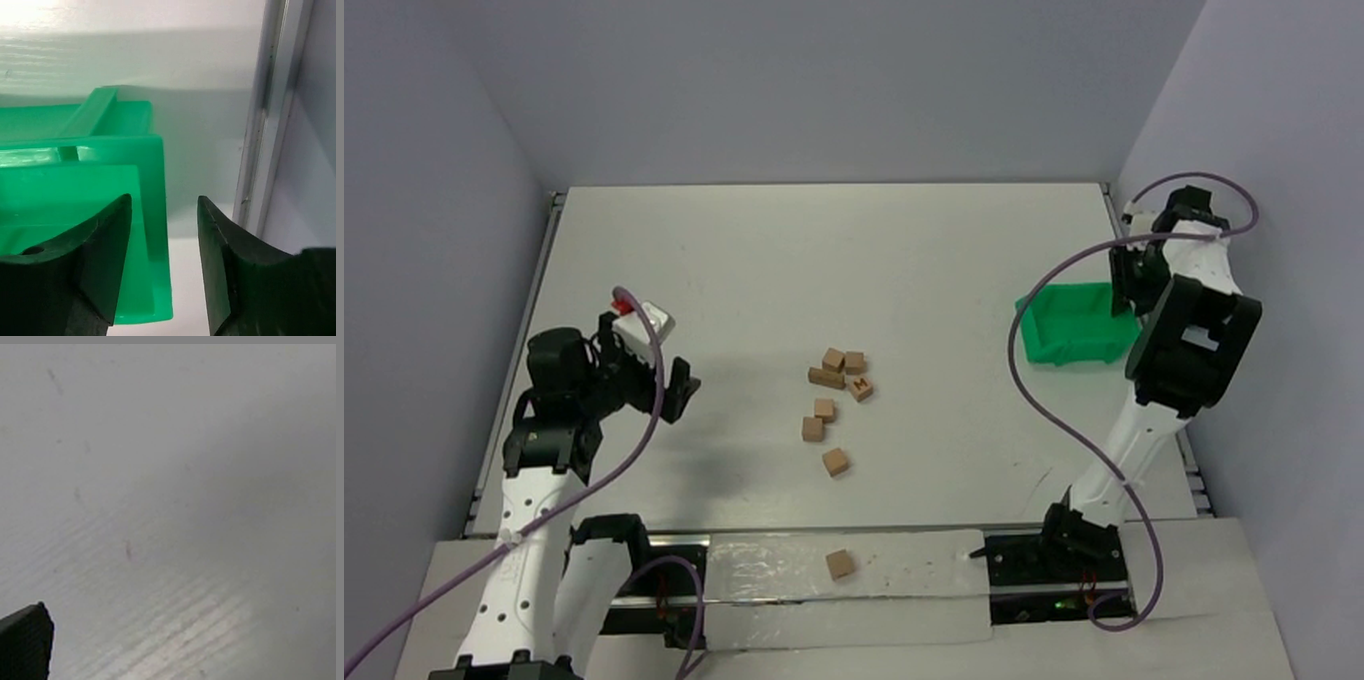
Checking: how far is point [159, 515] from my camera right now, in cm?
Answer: 32.2 centimetres
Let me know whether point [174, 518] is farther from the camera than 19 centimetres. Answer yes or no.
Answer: Yes
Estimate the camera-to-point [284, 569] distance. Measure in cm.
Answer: 30.3 centimetres
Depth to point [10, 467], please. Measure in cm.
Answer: 34.4 centimetres
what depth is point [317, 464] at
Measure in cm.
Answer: 31.4 centimetres
